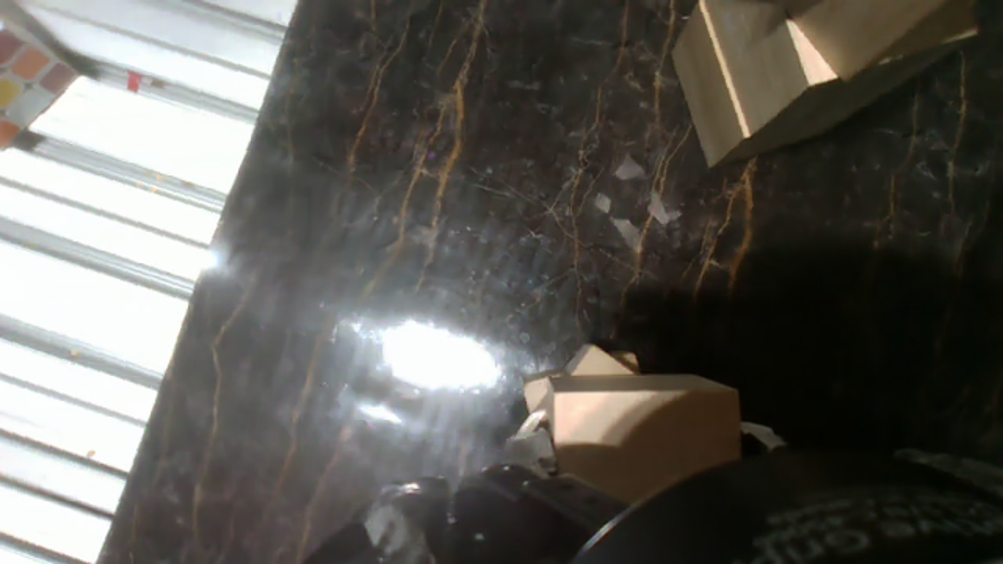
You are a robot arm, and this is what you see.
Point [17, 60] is 0.030 m above the table.
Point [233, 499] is 0.000 m above the table.
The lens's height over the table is 0.341 m.
